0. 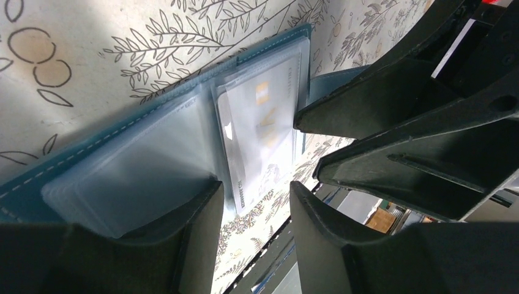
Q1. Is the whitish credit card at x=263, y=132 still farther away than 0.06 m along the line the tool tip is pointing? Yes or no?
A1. no

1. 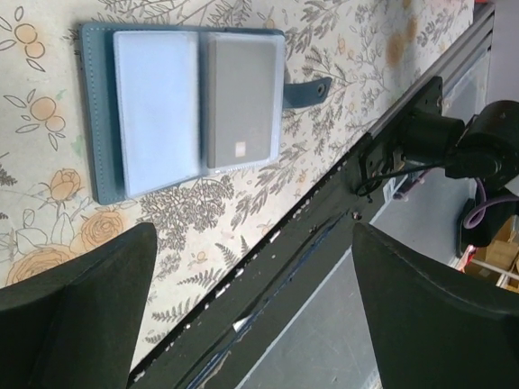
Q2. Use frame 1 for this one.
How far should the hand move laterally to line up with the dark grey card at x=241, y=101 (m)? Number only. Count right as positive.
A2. -0.012

